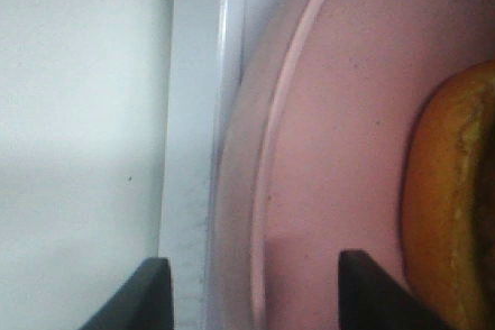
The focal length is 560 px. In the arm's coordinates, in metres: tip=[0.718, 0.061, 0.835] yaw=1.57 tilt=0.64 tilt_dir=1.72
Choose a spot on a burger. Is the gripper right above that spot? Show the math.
Burger: pixel (476, 222)
Going straight down, the gripper lands at: (247, 289)
Offset right in the image ≈ 0.093 m
Offset up in the image ≈ -0.008 m (measured parallel to the ground, though from here the point appears above the landing spot)
Image right, in the arm's axes = (cos(yaw), sin(yaw)) = (cos(1.57), sin(1.57)) = (0.001, 1.000)
Image up, in the arm's axes = (-sin(yaw), cos(yaw)) = (-1.000, 0.001)
Move = offset right · image right + offset up · image up = 0.093 · (0.001, 1.000) + (-0.008) · (-1.000, 0.001) = (0.008, 0.093) m
Goal = tip + move = (0.718, 0.061) + (0.008, 0.093) = (0.726, 0.154) m
Length of the move = √(0.008² + 0.093²) = 0.093 m
Lined up (within 0.02 m)? 0.093 ≥ 0.02, so no
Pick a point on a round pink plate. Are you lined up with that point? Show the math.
Round pink plate: pixel (341, 124)
Going straight down, the gripper lands at: (247, 289)
Offset right in the image ≈ 0.068 m
Offset up in the image ≈ 0.020 m
Image right, in the arm's axes = (cos(yaw), sin(yaw)) = (cos(1.57), sin(1.57)) = (0.001, 1.000)
Image up, in the arm's axes = (-sin(yaw), cos(yaw)) = (-1.000, 0.001)
Move = offset right · image right + offset up · image up = 0.068 · (0.001, 1.000) + 0.020 · (-1.000, 0.001) = (-0.020, 0.068) m
Goal = tip + move = (0.718, 0.061) + (-0.020, 0.068) = (0.698, 0.129) m
Length of the move = √((-0.020)² + 0.068²) = 0.071 m
Lined up (within 0.02 m)? 0.071 ≥ 0.02, so no
